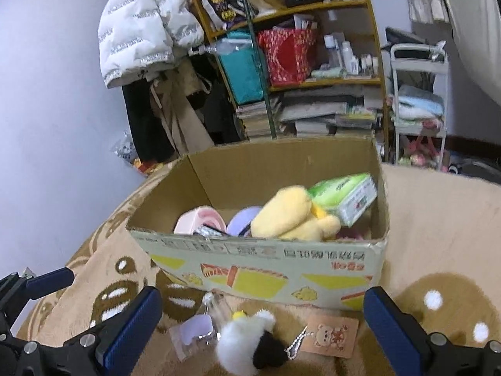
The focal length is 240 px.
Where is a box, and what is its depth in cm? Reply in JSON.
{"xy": [225, 177], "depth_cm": 32.5}
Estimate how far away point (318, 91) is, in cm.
91.6
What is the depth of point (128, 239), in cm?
39.5
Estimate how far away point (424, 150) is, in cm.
84.1
